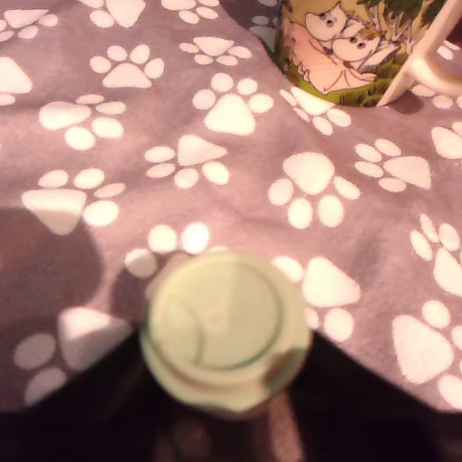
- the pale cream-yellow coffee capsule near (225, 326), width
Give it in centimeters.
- Roughly 3.3 cm.
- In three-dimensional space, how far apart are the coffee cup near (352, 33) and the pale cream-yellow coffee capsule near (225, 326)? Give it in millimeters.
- Roughly 142 mm.
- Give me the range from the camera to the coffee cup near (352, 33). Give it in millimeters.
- Maybe 180 mm.
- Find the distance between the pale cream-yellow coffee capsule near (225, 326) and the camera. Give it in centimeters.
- Estimated at 8.9 cm.
